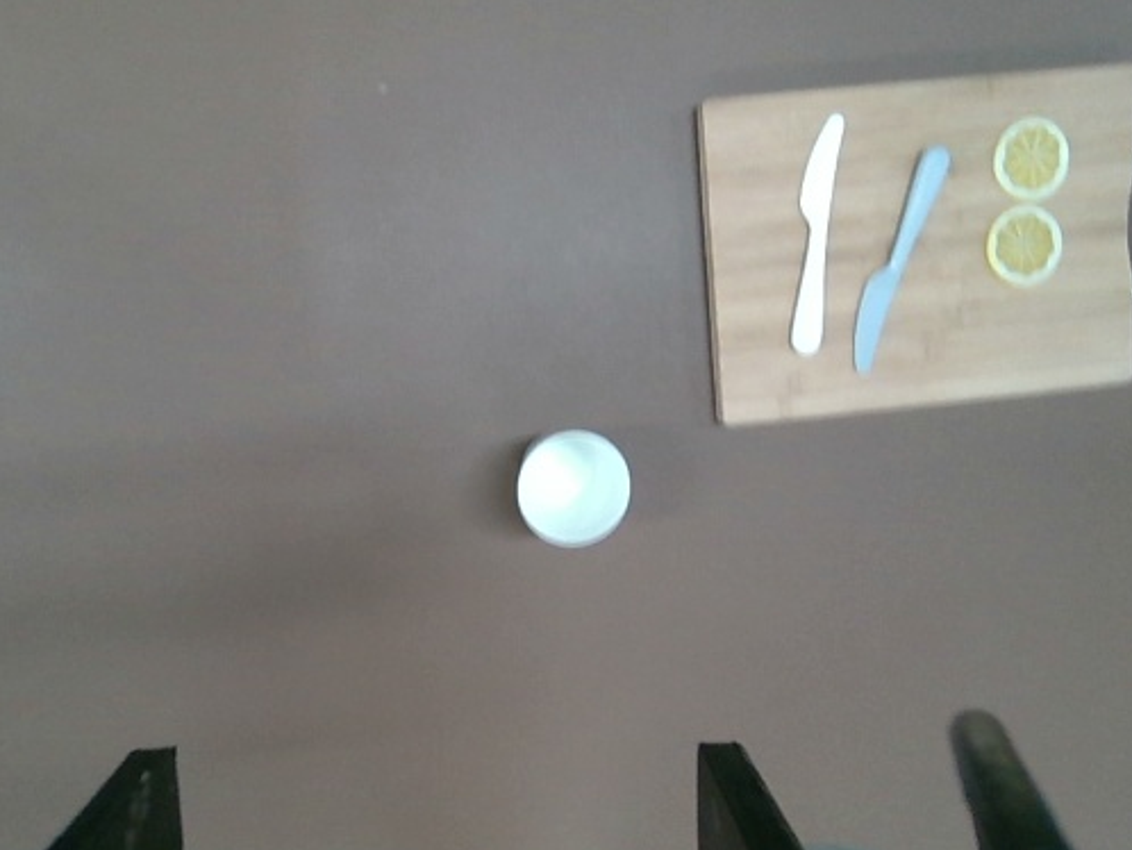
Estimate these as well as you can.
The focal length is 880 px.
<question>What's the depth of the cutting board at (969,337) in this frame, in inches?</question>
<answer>26.3in.</answer>
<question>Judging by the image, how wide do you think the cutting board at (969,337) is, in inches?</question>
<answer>12.9in.</answer>
